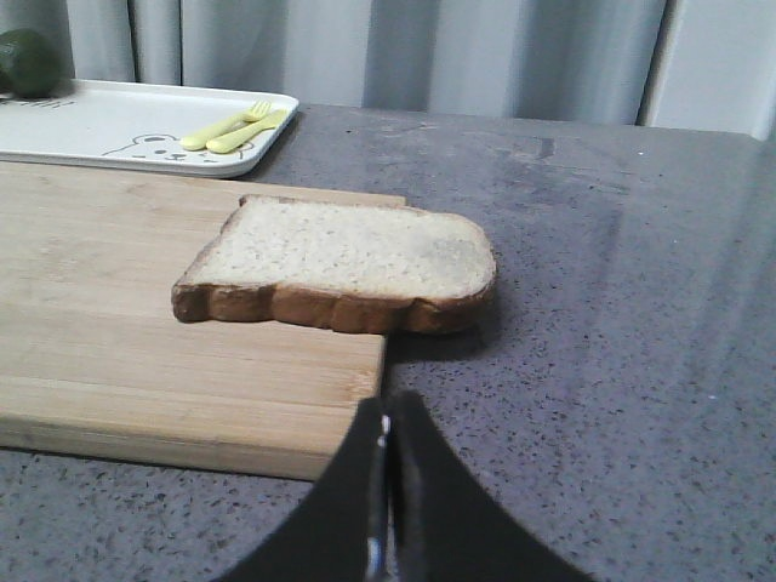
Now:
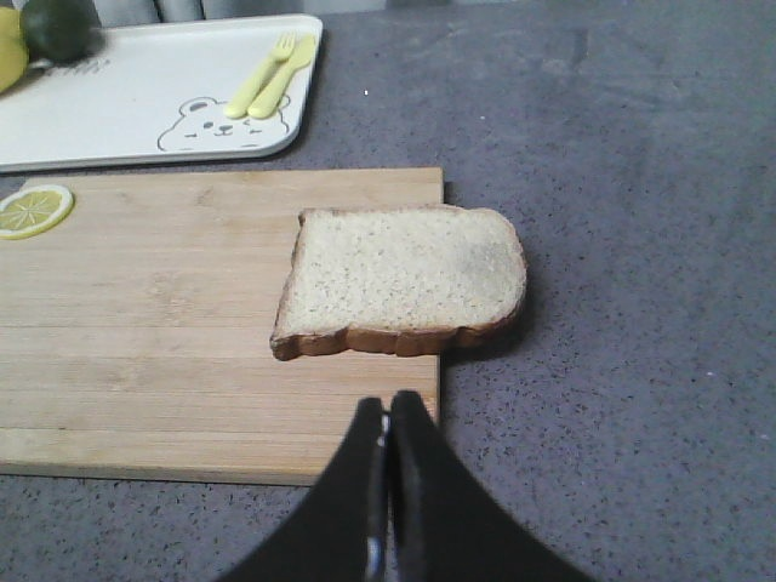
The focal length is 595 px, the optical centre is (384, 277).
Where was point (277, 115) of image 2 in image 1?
[236, 153]
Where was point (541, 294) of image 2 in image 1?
[509, 311]
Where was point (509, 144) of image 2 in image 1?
[477, 200]
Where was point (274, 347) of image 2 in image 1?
[176, 296]
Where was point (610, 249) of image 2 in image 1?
[585, 283]
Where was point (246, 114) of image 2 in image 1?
[204, 148]
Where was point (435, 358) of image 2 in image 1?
[380, 338]
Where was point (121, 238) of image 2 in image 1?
[24, 206]
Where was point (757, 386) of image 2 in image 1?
[770, 413]
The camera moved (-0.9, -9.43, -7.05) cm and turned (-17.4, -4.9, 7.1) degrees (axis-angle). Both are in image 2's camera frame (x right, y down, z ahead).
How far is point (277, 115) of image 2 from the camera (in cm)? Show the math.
Same point in image 1: (236, 153)
Lens distortion: small
With the camera's turn undone = (236, 153) rotated by (17.4, 4.9, -7.1) degrees = (248, -31)
Shift in y = -31 - 115 = -146 px
Pixels from centre = -31 - 277 = -308 px
Depth = (focal length * move down - pixels from centre * move ahead) / shift = (595 * (-9.43) - (-308) * (-7.05)) / (-146) = (-5610.85 - 2171.4) / (-146) = -7782.25 / (-146) = 53.3 cm
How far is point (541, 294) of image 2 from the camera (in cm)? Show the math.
Same point in image 1: (509, 311)
Lens distortion: small
With the camera's turn undone = (509, 311) rotated by (17.4, 4.9, -7.1) degrees = (561, 106)
Shift in y = 106 - 294 = -188 px
Pixels from centre = 106 - 277 = -171 px
Depth = (focal length * move down - pixels from centre * move ahead) / shift = (595 * (-9.43) - (-171) * (-7.05)) / (-188) = (-5610.85 - 1205.55) / (-188) = -6816.4 / (-188) = 36.3 cm
